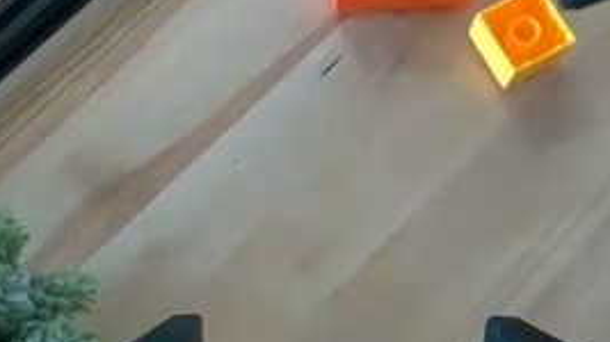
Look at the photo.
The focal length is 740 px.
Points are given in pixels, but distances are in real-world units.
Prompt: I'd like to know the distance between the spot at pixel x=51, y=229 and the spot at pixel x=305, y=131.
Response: ~125 millimeters

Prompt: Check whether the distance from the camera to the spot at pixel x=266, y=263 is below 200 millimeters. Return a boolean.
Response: false

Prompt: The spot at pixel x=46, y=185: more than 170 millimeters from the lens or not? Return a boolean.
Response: true

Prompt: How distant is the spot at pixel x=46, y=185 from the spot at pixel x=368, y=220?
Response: ~150 millimeters

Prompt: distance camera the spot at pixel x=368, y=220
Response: ~335 millimeters

